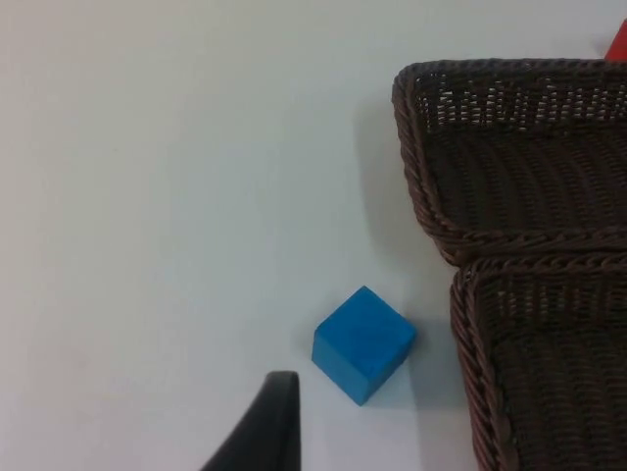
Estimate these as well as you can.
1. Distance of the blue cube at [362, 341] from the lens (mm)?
386 millimeters
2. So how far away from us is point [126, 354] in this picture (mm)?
424 millimeters
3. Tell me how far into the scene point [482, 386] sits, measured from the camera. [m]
0.358 meters
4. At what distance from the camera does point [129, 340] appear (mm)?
431 millimeters
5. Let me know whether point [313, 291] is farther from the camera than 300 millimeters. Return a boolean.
True
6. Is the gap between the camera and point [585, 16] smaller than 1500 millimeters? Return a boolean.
True
